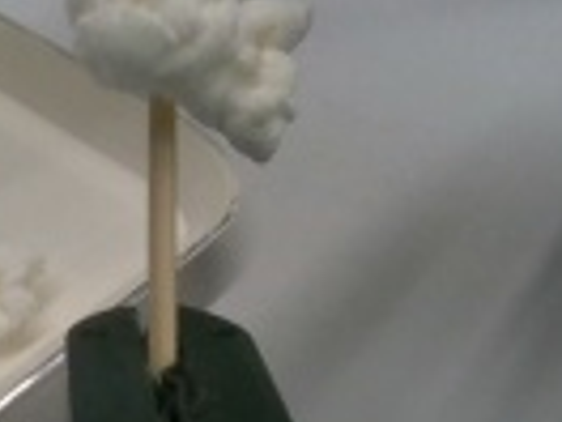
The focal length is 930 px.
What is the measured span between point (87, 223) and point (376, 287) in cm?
7.4

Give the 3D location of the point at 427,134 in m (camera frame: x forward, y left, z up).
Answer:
(0.305, -0.042, 0.022)

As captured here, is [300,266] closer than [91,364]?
No

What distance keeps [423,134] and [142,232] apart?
4.33 inches

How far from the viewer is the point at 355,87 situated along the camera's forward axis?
1.035 feet

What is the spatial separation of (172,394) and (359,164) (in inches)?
7.80

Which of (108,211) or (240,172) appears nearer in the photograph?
(108,211)

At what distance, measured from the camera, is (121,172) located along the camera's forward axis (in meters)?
0.243

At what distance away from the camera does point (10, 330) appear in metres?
0.182

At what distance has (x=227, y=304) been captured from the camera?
0.721 ft

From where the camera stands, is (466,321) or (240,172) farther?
(240,172)

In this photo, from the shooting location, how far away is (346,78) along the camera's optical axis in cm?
31.9

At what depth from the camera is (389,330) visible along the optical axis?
0.229 m

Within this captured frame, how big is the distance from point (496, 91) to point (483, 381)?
5.42 inches

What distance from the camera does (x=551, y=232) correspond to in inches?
11.06

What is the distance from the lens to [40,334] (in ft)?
0.629

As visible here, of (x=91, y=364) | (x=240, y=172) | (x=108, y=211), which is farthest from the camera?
(x=240, y=172)

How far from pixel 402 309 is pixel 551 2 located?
211 mm

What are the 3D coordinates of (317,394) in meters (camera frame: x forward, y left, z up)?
(0.206, -0.008, -0.040)

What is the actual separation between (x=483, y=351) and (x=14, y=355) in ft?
0.368

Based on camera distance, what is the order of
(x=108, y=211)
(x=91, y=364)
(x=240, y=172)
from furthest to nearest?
(x=240, y=172) > (x=108, y=211) > (x=91, y=364)

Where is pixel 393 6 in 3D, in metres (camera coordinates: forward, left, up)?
(0.371, -0.038, 0.074)

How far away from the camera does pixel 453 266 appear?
0.840 ft
